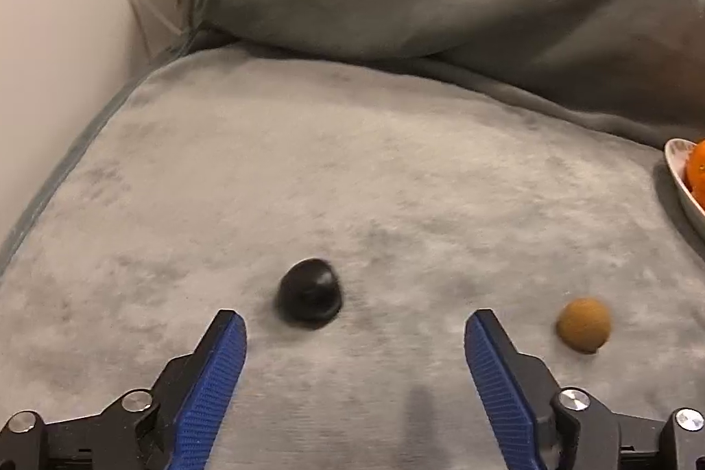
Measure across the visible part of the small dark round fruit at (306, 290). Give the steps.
Physical size ≈ 2.7 cm
Edge pixels: (293, 264), (324, 325)
Apparent size = √((324 - 293)² + (325 - 264)²) = 68 px
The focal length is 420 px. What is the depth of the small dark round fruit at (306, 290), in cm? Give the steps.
Distance from the camera = focal length · physical size / apparent size = 420 · 2.7 / 68 = 16.7 cm
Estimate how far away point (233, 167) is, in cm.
22.2
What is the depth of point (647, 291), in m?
0.212
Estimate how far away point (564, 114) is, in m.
0.358
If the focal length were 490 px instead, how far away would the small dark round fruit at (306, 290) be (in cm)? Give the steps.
Distance from the camera = focal length · physical size / apparent size = 490 · 2.7 / 68 = 19.5 cm
